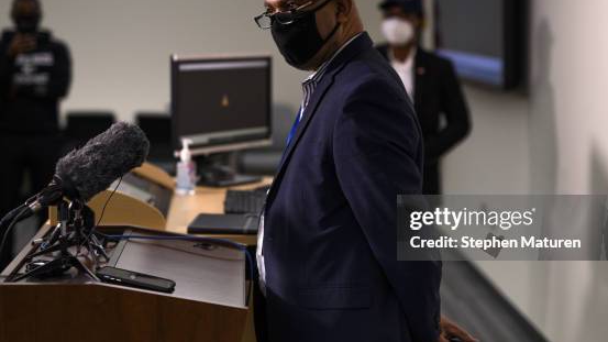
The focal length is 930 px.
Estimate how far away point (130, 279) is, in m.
1.653
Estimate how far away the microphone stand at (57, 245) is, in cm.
175.9
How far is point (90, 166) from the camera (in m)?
1.751
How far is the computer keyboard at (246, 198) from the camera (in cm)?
312.9
